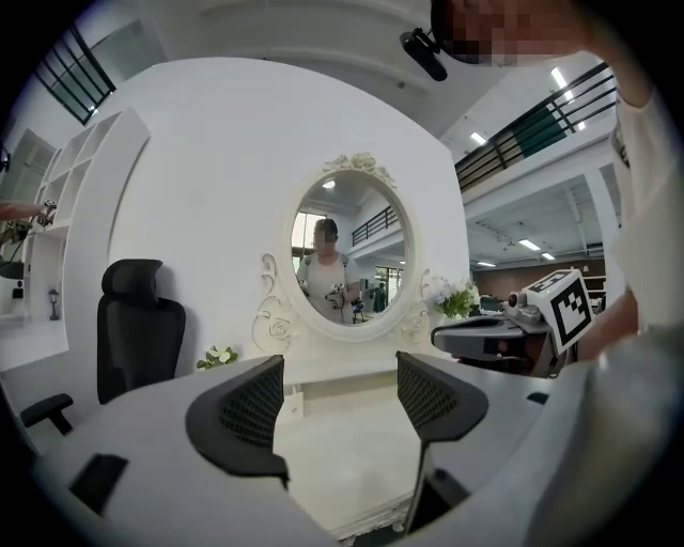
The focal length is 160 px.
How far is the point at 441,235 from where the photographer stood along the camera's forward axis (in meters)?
0.68

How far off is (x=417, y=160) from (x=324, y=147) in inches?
19.26

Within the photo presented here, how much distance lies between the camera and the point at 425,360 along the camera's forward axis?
0.248ft

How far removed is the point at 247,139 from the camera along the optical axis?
1.667ft

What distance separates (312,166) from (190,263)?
0.58 m

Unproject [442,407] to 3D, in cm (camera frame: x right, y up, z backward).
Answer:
(4.2, -5.5, -4.8)

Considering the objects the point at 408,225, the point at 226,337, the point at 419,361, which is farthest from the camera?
the point at 408,225

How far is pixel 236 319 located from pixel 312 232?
379mm

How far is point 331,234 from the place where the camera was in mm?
569

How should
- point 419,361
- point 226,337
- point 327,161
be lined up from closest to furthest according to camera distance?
point 419,361 → point 226,337 → point 327,161

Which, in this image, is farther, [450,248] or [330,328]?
[450,248]

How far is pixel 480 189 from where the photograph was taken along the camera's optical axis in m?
2.10

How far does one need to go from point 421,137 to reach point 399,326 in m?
1.07

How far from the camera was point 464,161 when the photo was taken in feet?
8.11

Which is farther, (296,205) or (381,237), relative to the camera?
(381,237)

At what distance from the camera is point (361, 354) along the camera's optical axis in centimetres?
51.5

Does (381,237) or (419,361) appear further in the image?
(381,237)

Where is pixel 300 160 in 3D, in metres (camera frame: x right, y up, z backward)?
(-0.150, 0.417, -0.519)

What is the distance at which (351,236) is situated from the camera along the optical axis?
0.60 m

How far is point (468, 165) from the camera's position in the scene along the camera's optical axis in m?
2.38

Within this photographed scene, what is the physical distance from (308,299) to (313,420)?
328 mm

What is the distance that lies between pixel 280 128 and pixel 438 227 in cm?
83.9

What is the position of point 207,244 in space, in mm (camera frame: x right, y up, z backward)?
(-480, 104, -479)
